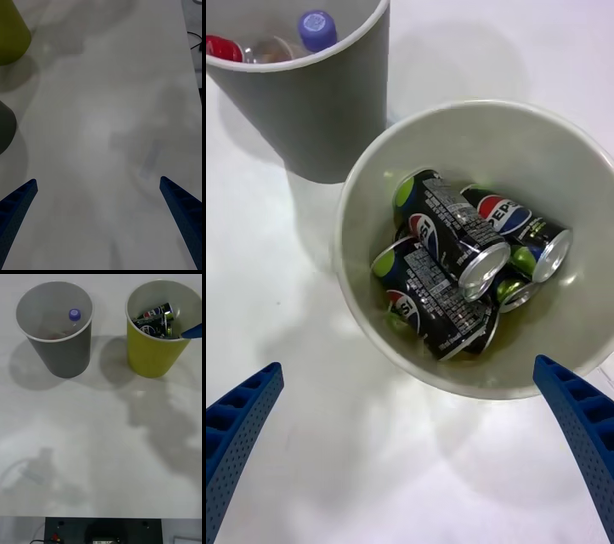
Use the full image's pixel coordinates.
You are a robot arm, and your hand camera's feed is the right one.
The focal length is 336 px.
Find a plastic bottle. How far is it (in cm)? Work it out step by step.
Pixel: (316, 30)
Opposite edges: (301, 37), (334, 23)
Size in pixels = sqrt((334 - 301)^2 + (37 - 23)^2) = 36 px
True size: about 4.1 cm
Distance from the camera = focal length * true size / size in pixels = 336 * 4.1 / 36 = 38.3 cm
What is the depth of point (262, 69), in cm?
25.3
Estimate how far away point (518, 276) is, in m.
0.330
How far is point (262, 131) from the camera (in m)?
0.368
